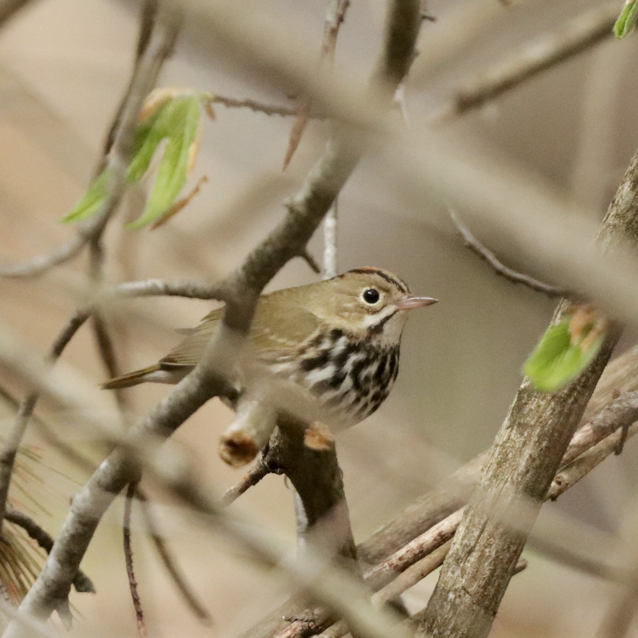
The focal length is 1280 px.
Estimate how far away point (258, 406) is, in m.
0.362
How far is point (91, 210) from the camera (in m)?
0.403
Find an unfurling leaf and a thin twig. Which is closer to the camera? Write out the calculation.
Unfurling leaf: pixel (147, 141), depth ≈ 40.8 cm
Thin twig: pixel (170, 561), depth ≈ 52.9 cm
Comparison: 40.8 < 52.9
Closer to the camera: unfurling leaf
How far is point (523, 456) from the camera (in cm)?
43.7
